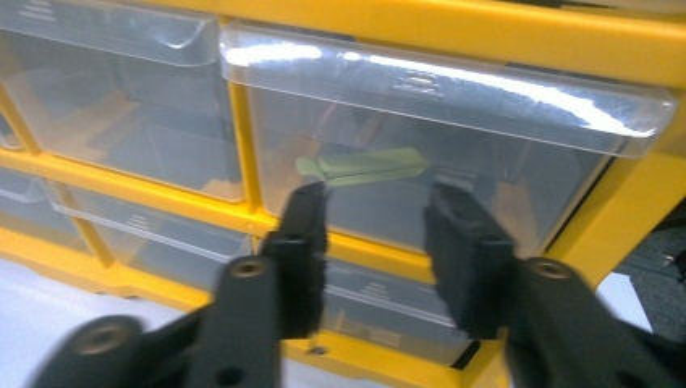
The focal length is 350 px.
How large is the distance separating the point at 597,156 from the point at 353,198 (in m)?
0.080

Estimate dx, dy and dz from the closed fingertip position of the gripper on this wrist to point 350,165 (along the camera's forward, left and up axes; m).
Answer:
(0.016, 0.006, 0.017)

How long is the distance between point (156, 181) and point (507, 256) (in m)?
0.156

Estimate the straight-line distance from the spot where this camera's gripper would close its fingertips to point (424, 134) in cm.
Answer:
3.1

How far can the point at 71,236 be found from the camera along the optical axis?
0.766 feet

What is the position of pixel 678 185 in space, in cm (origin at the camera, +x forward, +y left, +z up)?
(9.5, -9.1, 0.2)

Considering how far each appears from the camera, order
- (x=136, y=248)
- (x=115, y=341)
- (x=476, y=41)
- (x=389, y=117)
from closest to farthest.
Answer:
(x=115, y=341), (x=476, y=41), (x=389, y=117), (x=136, y=248)

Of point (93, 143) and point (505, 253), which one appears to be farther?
point (93, 143)

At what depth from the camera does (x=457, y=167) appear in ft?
0.318

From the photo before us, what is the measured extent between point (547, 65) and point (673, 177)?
0.157ft

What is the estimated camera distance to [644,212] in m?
0.103

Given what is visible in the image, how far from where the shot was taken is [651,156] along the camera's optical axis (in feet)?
0.300

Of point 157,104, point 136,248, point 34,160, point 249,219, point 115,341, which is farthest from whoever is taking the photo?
point 136,248

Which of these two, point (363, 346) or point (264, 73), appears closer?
point (264, 73)

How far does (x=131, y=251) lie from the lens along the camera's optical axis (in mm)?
224

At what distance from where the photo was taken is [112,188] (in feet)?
0.565

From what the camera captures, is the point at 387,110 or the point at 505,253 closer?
the point at 505,253

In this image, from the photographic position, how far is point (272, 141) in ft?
0.427

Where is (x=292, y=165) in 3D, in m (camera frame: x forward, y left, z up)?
(0.136, 0.019, 0.011)

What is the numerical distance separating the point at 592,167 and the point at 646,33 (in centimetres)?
4.1

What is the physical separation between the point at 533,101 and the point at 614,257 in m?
0.068

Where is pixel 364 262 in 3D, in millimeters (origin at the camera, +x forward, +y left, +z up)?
(151, -10, -30)

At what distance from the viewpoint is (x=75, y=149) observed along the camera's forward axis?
16.9 cm

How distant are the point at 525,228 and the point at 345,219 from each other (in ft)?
0.219

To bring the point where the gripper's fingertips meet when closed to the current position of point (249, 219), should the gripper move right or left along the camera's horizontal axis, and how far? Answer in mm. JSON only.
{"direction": "left", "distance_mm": 50}

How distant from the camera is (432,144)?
0.379ft

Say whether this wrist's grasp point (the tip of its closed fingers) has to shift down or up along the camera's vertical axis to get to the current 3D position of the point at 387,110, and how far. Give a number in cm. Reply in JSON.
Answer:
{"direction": "up", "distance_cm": 3.0}
